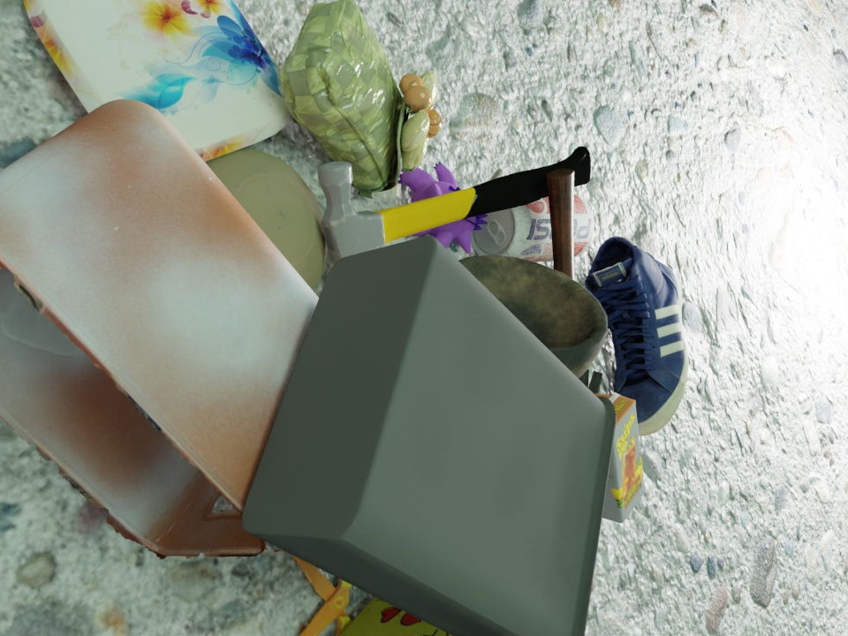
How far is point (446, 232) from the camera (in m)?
0.793
